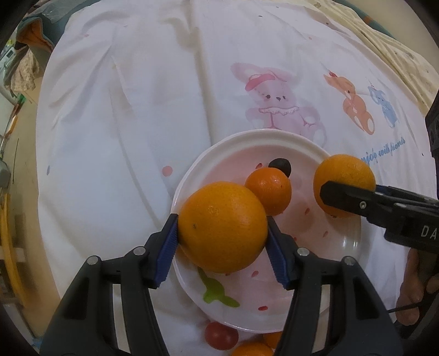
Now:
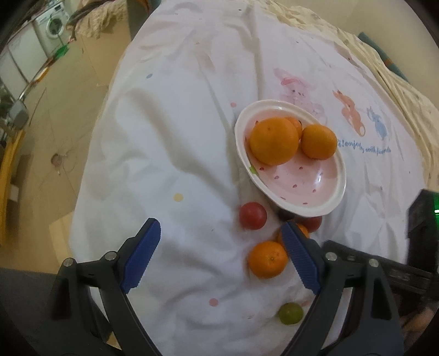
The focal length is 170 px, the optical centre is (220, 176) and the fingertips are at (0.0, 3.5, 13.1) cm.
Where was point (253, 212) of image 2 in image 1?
[220, 335]
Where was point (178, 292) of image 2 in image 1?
out of view
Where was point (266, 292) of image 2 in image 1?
out of view
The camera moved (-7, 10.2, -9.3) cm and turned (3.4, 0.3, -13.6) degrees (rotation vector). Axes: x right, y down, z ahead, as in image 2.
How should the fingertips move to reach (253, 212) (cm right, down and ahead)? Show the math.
In image 1: (220, 335)
Lens distortion: too large to triangulate
Estimated depth ≈ 17.6 cm
Right of the camera ≈ 3.5 cm
Down from the camera ≈ 3.9 cm
Offset = (right, down, depth) - fingertips = (3.5, 3.9, 17.6) - (0.0, 3.5, 13.1) = (3.5, 0.4, 4.5) cm
Between the fingers? no
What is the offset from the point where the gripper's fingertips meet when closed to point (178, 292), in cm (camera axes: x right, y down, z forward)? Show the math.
In image 1: out of view, so can't triangulate
Estimated depth ≈ 14.1 cm
Right of the camera ≈ -4.3 cm
Down from the camera ≈ 12.0 cm
Offset = (right, down, depth) - fingertips = (-4.3, 12.0, 14.1) - (0.0, 3.5, 13.1) = (-4.3, 8.5, 1.0) cm
Between the fingers? no
